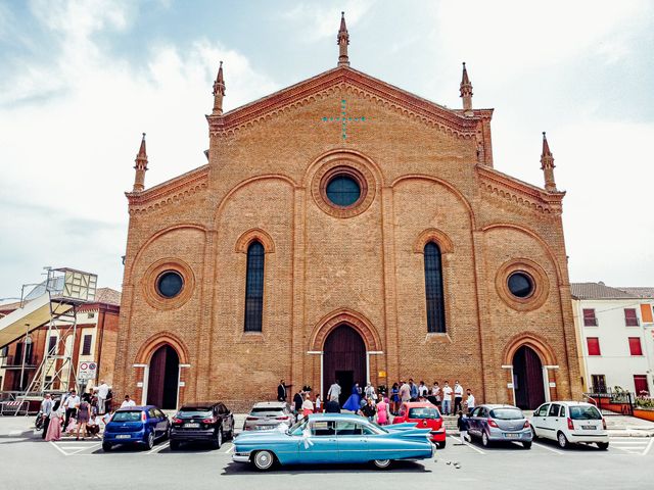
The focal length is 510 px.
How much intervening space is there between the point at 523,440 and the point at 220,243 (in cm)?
1509

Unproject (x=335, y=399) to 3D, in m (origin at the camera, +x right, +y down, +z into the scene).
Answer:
(0.33, 5.96, 19.67)

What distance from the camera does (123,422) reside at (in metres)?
15.5

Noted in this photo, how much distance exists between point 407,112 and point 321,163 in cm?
494

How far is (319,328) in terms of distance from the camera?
22594 millimetres

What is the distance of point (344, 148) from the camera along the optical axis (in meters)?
24.7

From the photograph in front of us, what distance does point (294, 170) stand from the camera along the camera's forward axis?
966 inches

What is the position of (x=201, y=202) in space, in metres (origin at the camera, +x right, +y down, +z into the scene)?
(-5.98, -2.03, 24.42)

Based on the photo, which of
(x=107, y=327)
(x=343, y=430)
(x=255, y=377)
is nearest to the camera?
(x=343, y=430)

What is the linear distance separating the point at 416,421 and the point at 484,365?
7.73 meters

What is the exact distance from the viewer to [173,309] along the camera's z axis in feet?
76.2

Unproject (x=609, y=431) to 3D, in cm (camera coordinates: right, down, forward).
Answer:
(1041, 687, 1883)

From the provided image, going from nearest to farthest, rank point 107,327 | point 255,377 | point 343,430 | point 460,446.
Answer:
1. point 343,430
2. point 460,446
3. point 255,377
4. point 107,327

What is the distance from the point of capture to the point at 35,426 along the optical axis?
20812 millimetres

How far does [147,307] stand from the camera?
2342cm

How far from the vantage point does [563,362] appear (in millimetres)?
22094

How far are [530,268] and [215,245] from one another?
1452 centimetres

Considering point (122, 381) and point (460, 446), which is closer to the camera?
point (460, 446)

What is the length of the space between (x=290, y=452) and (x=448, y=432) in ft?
29.6

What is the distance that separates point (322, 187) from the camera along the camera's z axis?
24578 millimetres

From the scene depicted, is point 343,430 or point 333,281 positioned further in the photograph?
point 333,281

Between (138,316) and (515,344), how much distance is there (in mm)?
16911
